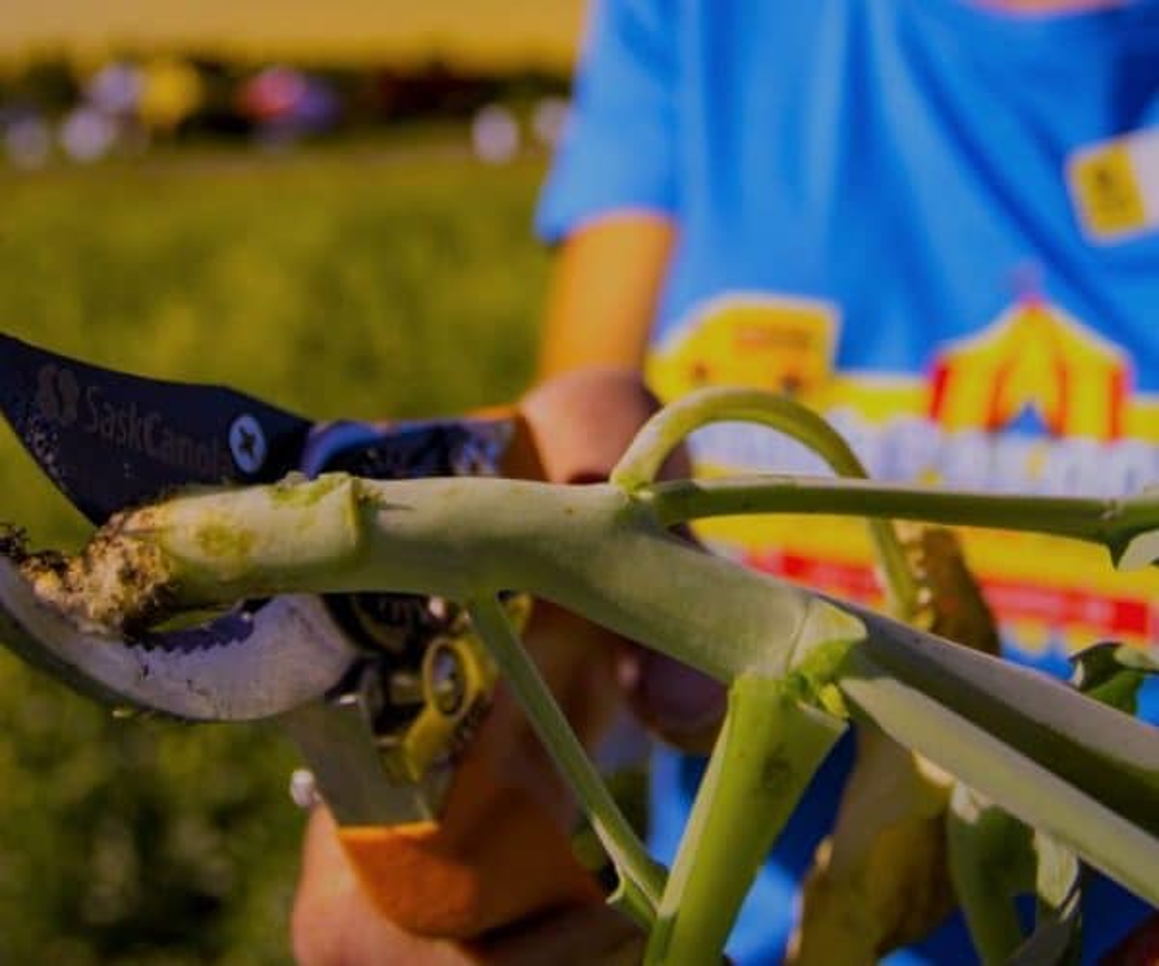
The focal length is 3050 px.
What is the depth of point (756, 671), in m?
0.485
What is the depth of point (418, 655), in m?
0.581
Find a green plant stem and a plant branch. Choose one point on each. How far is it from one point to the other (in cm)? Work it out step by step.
Green plant stem: pixel (904, 505), depth ≈ 50.3 cm
Plant branch: pixel (572, 760), depth ≈ 49.5 cm
Offset across the image ≈ 6.9 cm
Depth offset = 50.3 − 49.5 = 0.8 cm
Straight-line distance = √(offset across the image² + depth offset²) = √(6.9² + 0.8²) = 6.9 cm
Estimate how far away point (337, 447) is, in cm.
56.1
